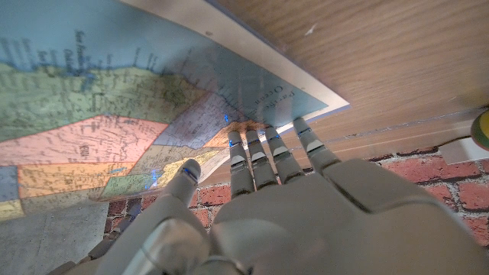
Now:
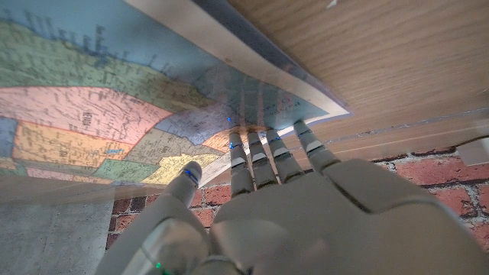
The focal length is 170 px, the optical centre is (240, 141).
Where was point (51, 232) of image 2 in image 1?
[45, 235]
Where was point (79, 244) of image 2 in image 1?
[73, 246]
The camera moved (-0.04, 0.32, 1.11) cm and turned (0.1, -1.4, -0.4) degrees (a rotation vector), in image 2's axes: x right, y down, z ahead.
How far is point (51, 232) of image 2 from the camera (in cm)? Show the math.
In image 1: (45, 235)
Lens distortion: small, but non-square pixels can throw off triangulation
Estimated depth ≈ 66.8 cm
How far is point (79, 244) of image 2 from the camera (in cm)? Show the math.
In image 1: (73, 246)
Lens distortion: small, but non-square pixels can throw off triangulation
Estimated depth ≈ 73.5 cm
